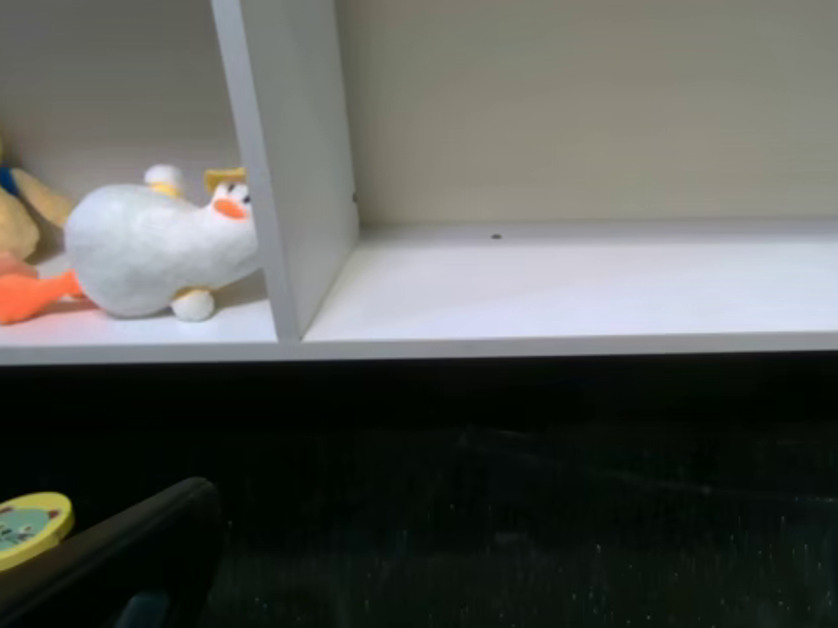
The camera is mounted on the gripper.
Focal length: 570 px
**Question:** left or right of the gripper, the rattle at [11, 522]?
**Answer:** Easy: left.

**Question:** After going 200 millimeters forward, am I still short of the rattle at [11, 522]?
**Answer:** no

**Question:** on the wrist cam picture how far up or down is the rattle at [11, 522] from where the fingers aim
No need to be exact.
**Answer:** The rattle at [11, 522] is 164 millimeters down.

